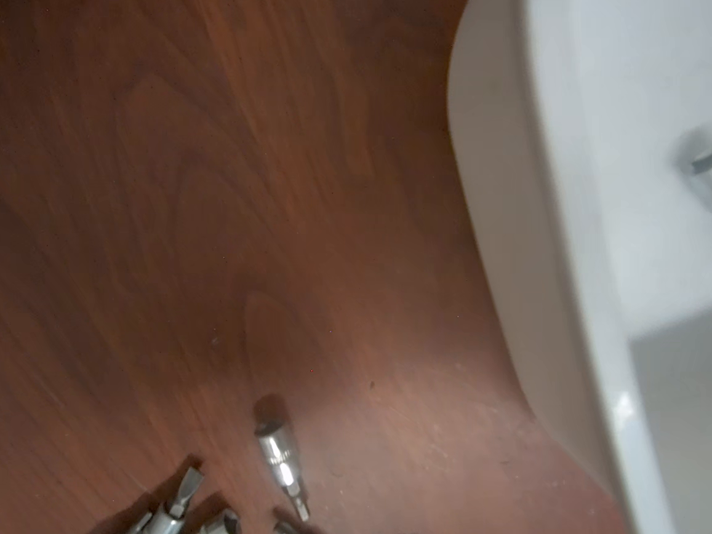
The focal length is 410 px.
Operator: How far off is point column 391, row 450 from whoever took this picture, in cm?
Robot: 13.6 centimeters
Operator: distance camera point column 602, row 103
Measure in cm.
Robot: 13.2 centimeters
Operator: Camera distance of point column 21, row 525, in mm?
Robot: 121 millimeters
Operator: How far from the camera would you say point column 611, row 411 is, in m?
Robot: 0.069 meters
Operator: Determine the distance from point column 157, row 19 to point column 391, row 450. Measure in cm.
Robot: 13.9 centimeters
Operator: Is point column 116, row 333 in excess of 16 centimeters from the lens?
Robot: no
